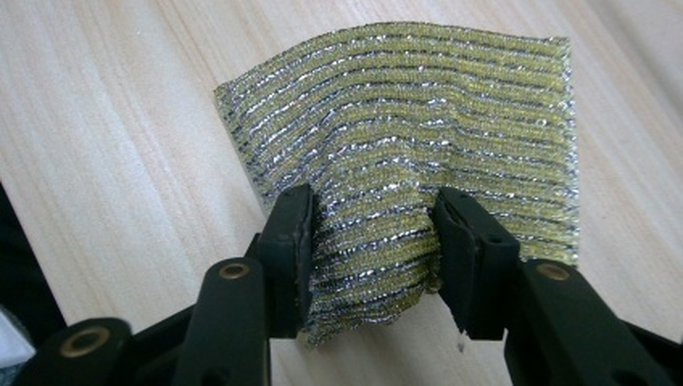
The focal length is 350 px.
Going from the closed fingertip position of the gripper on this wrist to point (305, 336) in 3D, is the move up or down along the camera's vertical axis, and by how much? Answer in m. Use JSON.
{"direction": "down", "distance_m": 0.040}

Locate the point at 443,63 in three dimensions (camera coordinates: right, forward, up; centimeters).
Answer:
(3.0, 10.2, 3.8)

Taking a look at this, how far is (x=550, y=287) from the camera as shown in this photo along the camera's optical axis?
6.4 cm

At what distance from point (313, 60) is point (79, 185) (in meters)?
0.09

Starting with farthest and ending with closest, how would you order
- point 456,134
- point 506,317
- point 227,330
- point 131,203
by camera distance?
point 131,203
point 456,134
point 506,317
point 227,330

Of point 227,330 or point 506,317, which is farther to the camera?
point 506,317

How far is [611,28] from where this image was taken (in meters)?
0.14

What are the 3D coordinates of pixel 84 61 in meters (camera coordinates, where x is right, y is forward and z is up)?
(-0.095, 0.129, 0.049)

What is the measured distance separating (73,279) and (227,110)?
7.6 centimetres

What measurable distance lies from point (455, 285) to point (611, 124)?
0.343 ft

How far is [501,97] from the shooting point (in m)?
0.11

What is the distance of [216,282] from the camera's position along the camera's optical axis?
0.07 metres

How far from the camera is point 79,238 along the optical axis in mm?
118

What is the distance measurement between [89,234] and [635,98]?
0.21 meters

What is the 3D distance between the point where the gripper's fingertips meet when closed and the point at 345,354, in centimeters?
4.8

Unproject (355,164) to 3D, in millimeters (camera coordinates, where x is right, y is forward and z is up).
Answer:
(4, 90, 7)

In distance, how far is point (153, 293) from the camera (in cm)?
11.6

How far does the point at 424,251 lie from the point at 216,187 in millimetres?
75

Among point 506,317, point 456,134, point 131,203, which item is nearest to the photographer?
point 506,317

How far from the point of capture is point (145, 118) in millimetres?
126

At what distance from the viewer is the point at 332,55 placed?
9.9cm

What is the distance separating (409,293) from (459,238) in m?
0.02

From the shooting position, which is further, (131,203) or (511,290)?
(131,203)

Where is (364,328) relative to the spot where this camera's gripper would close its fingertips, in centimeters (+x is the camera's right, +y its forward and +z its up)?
(-0.1, 0.5, -3.9)

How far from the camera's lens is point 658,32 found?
0.462 ft

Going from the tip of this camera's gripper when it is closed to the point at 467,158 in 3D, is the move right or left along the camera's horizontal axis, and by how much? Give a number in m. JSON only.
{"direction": "right", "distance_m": 0.028}
